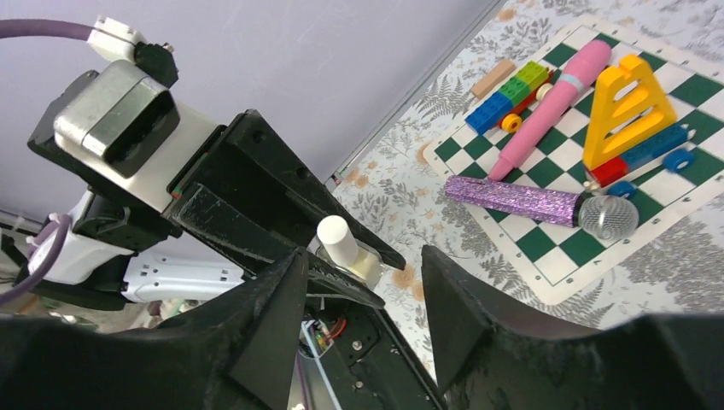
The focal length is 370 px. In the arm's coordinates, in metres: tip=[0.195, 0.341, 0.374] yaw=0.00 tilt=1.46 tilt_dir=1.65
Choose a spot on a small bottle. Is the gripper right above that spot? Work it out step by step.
Small bottle: at (347, 252)
Going straight down, the gripper lands at: (558, 369)
Offset right in the picture: about -0.029 m
Offset up in the picture: about 0.020 m
Picture right, in the arm's axes = (cos(yaw), sin(yaw)) = (cos(0.00), sin(0.00)) = (1.000, 0.000)
Picture up, in the arm's axes = (-sin(yaw), cos(yaw)) = (0.000, 1.000)
Move = offset right * picture right + offset up * picture up = -0.029 * (1.000, 0.000) + 0.020 * (0.000, 1.000) = (-0.029, 0.020) m
New position = tip + move = (0.195, 0.341) + (-0.029, 0.020) = (0.166, 0.361) m
Distance to move = sqrt((-0.029)^2 + 0.020^2) = 0.035 m
Lined up (within 0.02 m)? 0.035 >= 0.02, so no
